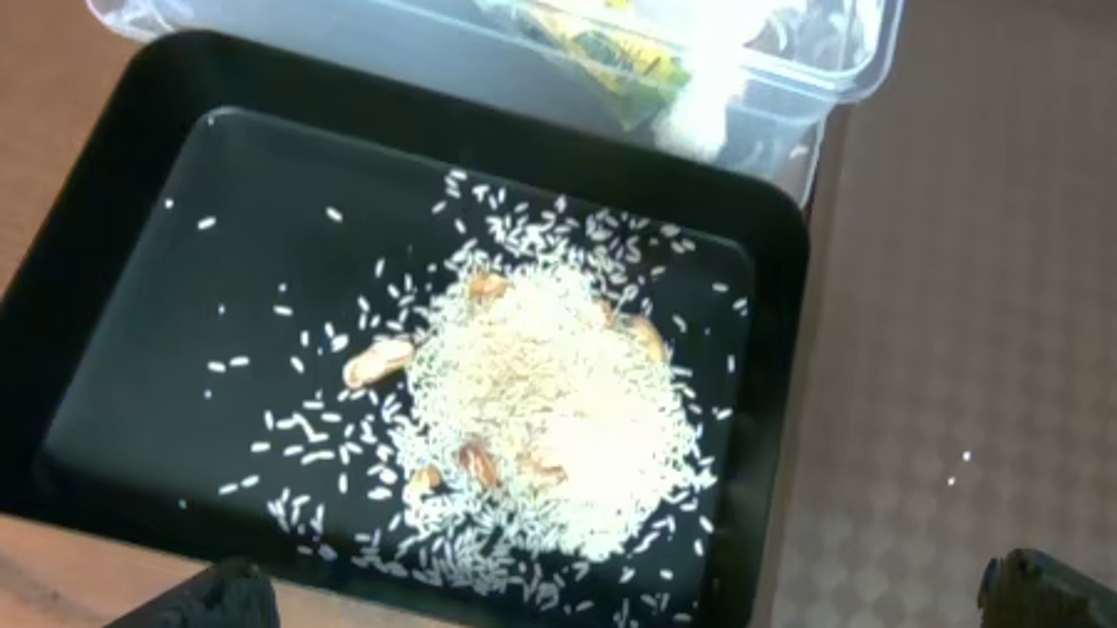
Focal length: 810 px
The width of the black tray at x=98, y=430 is 192 mm.
